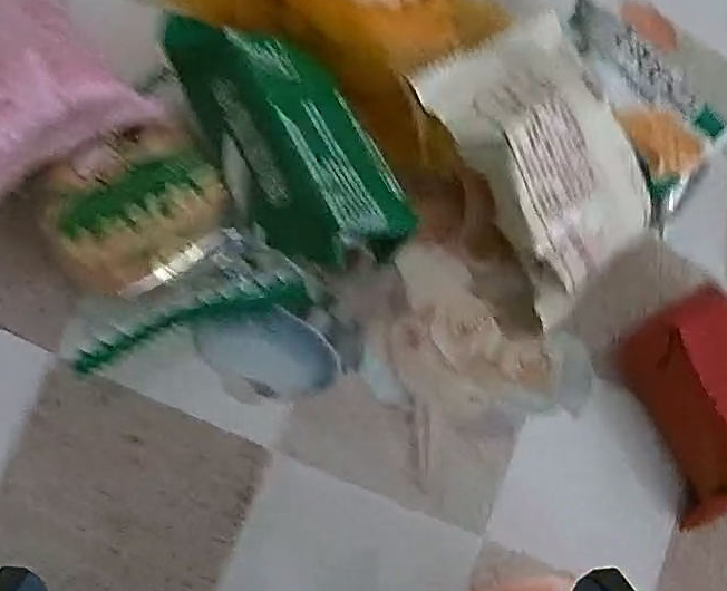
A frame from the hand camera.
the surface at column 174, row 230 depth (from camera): 17.1 centimeters
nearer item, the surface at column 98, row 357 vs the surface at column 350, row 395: the surface at column 98, row 357
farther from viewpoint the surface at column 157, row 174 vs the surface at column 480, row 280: the surface at column 480, row 280
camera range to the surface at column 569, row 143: 19.6 centimeters
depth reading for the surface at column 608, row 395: 20.7 centimeters
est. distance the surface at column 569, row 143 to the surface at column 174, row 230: 11.6 centimeters
